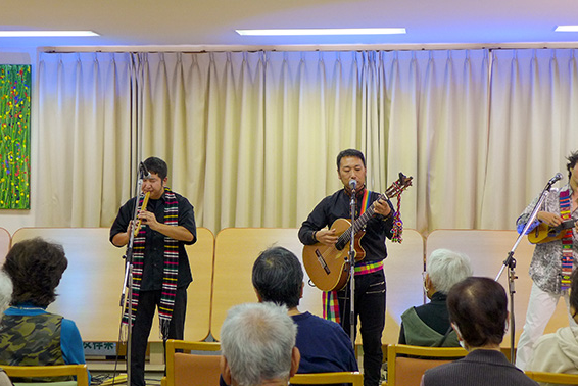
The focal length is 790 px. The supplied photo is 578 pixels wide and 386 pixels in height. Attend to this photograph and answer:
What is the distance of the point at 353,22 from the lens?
662 cm

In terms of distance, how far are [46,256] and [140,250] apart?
87.9 inches

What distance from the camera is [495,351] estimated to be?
259 centimetres

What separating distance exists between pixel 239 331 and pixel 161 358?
5.19 m

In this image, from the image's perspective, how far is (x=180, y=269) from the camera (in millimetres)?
5394

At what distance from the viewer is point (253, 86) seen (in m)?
7.74

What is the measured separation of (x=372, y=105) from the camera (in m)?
7.58

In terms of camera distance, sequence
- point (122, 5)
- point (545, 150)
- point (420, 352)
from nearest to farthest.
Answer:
point (420, 352) < point (122, 5) < point (545, 150)

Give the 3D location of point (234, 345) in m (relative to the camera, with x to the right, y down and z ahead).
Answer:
(-0.14, 0.40, 2.06)

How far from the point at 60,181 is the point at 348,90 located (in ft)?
9.81

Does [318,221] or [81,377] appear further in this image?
[318,221]

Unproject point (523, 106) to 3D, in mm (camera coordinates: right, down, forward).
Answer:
(2209, -813, 7489)

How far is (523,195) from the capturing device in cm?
747

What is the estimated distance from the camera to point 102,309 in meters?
7.07

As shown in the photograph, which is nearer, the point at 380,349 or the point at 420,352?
the point at 420,352

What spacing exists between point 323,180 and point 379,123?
768 millimetres

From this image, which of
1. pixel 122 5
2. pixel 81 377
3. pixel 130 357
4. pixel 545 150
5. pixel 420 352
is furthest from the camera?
pixel 545 150

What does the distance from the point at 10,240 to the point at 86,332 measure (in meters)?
1.18

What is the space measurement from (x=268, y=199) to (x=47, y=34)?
257 cm

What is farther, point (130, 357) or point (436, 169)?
point (436, 169)

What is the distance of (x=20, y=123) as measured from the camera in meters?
7.87

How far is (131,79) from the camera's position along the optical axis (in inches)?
306

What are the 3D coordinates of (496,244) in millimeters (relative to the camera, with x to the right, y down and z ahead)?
(1843, 458, 7038)
